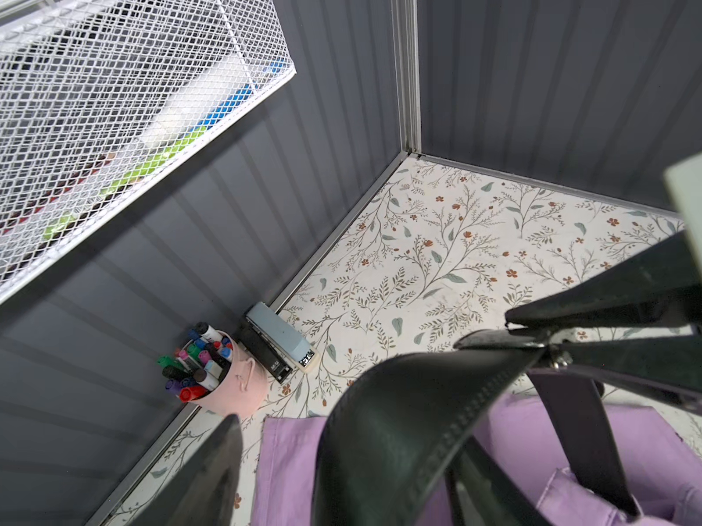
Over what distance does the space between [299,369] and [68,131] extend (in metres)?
0.40

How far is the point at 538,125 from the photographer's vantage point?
0.60 meters

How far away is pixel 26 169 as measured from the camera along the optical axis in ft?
0.62

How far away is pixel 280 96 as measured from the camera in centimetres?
45.2

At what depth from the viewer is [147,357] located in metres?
0.42

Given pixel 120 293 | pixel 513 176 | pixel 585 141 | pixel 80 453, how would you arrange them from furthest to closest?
1. pixel 513 176
2. pixel 585 141
3. pixel 80 453
4. pixel 120 293

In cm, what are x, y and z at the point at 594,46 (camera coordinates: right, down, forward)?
(38.0, -31.9, 47.8)

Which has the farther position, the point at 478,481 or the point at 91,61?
the point at 91,61

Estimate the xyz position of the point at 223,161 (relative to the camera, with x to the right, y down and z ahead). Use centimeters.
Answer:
(-18.2, -13.6, 41.6)

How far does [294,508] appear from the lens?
37.8 centimetres

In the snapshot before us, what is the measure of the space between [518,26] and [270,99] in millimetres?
436

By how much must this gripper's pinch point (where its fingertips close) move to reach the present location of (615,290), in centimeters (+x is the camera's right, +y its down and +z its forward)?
(11.5, -3.9, 3.4)

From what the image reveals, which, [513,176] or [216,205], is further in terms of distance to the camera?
[513,176]

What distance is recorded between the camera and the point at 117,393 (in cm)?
40.6

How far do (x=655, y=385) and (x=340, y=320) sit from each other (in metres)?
0.44

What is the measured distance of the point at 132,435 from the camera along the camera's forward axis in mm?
447

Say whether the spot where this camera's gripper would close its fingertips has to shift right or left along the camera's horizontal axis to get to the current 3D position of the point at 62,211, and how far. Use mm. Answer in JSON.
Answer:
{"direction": "left", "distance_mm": 208}

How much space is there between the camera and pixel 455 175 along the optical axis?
2.214 feet

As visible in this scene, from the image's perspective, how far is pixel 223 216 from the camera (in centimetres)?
44.4

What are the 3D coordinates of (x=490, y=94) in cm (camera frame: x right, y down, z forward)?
(28.2, -32.1, 61.3)

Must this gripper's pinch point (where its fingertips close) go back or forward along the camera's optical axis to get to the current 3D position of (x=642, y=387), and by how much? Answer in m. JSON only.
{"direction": "forward", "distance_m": 0.024}

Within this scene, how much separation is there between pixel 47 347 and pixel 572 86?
84.7 cm

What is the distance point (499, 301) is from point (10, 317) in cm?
62.2

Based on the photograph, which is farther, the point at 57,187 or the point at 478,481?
the point at 57,187

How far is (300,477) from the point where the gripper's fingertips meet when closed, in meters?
0.38

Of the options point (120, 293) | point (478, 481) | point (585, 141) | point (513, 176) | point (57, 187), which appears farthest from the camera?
point (513, 176)

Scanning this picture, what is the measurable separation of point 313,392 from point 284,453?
8.5cm
